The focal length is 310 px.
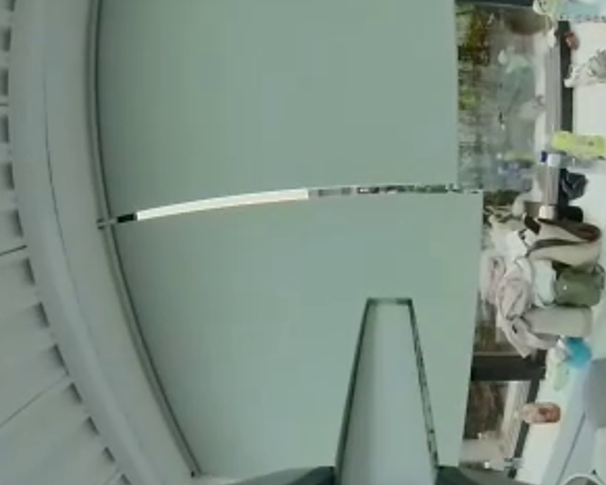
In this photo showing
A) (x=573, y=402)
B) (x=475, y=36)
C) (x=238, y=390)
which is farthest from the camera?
(x=238, y=390)

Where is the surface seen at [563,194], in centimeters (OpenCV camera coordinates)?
(100.2, -24.7, 100.0)

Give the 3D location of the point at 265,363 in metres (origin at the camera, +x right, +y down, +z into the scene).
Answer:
(-0.200, 0.575, 1.491)

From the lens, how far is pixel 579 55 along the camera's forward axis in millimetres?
852

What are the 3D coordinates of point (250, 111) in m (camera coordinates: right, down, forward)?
(-0.216, -0.519, 1.292)

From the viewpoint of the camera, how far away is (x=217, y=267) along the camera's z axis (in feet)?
4.80

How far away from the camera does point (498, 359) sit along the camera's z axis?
121.2 centimetres

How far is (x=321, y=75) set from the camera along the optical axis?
1.18 m

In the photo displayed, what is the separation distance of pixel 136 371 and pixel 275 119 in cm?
150.8

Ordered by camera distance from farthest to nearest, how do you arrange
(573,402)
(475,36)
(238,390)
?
(238,390)
(475,36)
(573,402)

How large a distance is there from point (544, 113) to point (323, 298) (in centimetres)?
134.4

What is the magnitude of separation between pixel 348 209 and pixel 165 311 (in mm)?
1070

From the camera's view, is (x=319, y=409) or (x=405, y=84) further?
(x=319, y=409)

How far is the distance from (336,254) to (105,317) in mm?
1280

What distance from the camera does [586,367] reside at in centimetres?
76.9

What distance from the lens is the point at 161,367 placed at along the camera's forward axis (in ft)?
5.63

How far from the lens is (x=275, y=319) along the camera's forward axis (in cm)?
141.8

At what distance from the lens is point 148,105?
1.45 metres

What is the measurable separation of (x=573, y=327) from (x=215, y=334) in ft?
5.13

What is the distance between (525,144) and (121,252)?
6.874 feet

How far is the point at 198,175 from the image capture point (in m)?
1.42

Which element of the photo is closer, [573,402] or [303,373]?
[573,402]

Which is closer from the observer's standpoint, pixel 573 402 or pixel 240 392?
pixel 573 402
